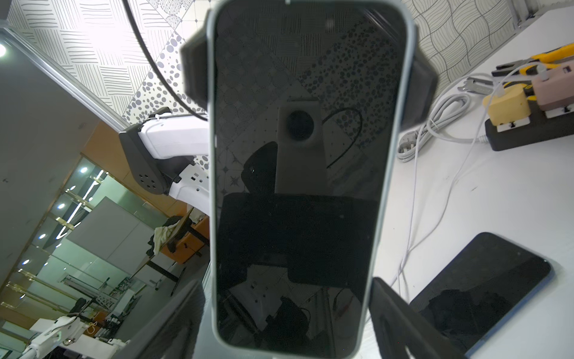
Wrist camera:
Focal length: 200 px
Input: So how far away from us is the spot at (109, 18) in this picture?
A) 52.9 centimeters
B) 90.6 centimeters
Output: A)
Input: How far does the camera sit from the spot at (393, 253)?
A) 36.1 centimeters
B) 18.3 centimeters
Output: A)
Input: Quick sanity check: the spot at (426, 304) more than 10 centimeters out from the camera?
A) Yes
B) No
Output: A)
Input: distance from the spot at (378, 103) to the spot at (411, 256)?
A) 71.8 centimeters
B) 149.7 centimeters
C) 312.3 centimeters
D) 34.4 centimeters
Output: D)
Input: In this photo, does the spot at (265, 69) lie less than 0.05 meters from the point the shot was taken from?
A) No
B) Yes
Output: A)
